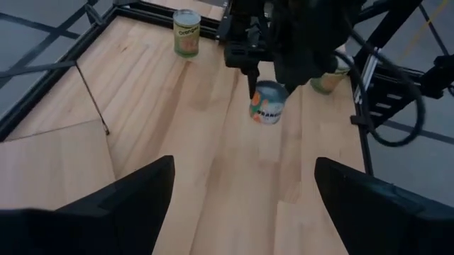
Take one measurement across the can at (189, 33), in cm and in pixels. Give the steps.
Physical span: about 6.4 cm
Opposite edges: (174, 33), (199, 33)
Span in pixels = 199 - 174 = 25 px
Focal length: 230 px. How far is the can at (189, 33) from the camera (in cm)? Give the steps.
Depth = focal length * physical span / span in pixels = 230 * 6.4 / 25 = 58.9 cm
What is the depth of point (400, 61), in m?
2.27
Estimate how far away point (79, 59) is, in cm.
56.5
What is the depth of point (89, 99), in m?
0.51
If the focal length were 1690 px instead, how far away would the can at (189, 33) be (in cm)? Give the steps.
Depth = focal length * physical span / span in pixels = 1690 * 6.4 / 25 = 432.6 cm
